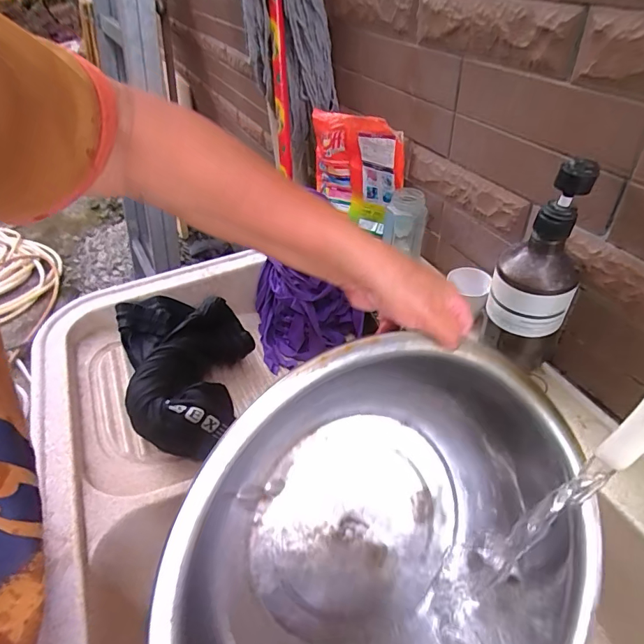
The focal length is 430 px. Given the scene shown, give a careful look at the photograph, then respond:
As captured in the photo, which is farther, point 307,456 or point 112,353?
point 112,353

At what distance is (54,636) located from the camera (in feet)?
1.138

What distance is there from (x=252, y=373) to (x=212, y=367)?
0.064m

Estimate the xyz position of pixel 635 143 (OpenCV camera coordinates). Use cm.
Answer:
(27.5, -15.6, 37.4)

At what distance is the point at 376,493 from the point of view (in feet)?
1.567

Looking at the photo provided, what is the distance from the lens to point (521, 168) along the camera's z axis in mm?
490

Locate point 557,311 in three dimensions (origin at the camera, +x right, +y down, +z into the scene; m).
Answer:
(0.246, -0.011, 0.447)

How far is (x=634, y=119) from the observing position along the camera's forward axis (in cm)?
36.6

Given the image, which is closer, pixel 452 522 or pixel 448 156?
pixel 452 522

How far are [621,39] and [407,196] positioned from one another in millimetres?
334

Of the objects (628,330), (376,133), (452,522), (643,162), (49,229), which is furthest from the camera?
(49,229)

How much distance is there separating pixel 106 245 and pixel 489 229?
1968 millimetres

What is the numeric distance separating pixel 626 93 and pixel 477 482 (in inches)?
16.02

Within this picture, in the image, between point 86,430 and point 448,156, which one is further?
point 448,156

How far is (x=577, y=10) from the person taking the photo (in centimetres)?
37.4

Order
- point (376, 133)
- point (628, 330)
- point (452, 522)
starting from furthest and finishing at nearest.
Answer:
point (376, 133) → point (452, 522) → point (628, 330)

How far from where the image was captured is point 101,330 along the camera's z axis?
2.103 ft

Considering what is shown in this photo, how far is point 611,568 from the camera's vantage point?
0.433 m

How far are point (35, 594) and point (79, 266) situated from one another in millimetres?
2005

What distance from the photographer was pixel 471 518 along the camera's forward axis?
0.499 metres

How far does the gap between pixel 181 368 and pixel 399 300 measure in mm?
359

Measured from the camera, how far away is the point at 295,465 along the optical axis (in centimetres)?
44.0

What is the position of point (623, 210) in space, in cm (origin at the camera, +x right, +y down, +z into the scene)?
(28.6, -10.6, 40.5)
